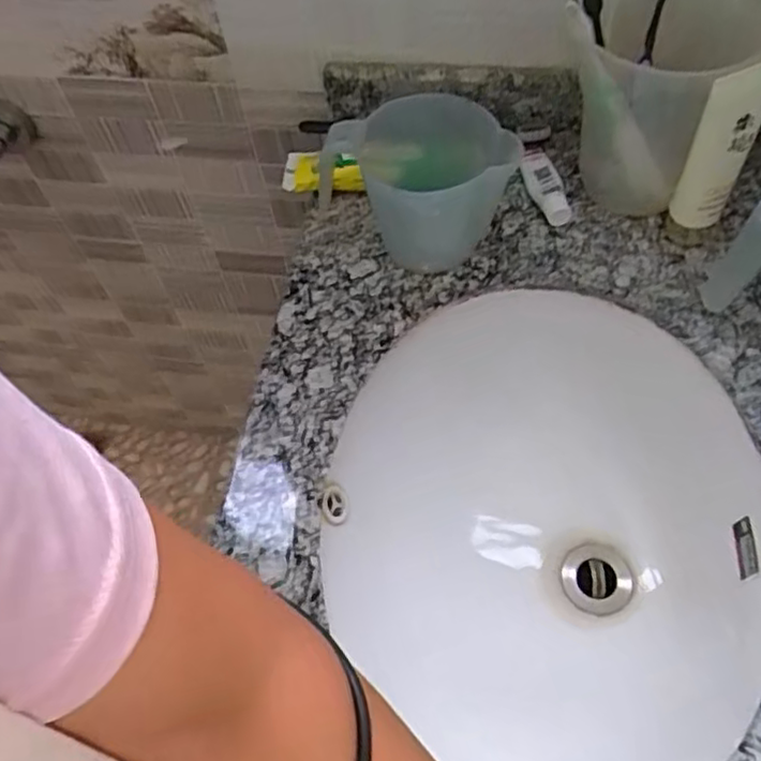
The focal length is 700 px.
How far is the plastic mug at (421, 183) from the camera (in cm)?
57.8
